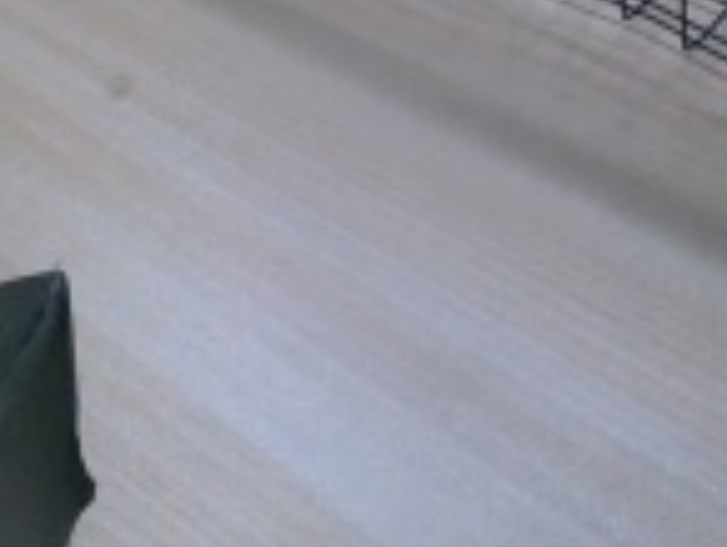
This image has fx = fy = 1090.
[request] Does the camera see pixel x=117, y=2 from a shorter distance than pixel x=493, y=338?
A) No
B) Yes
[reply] A
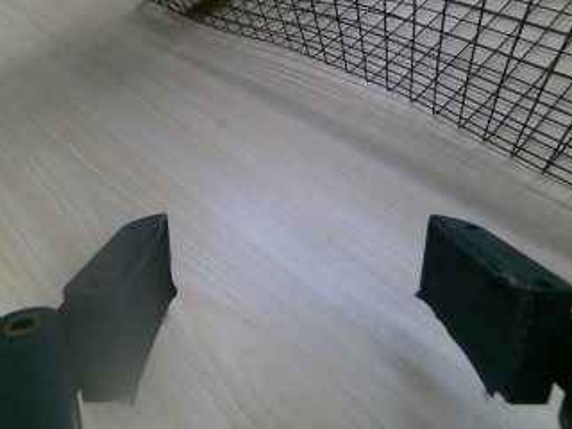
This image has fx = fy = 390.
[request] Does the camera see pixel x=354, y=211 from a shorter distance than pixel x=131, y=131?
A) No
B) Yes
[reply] B
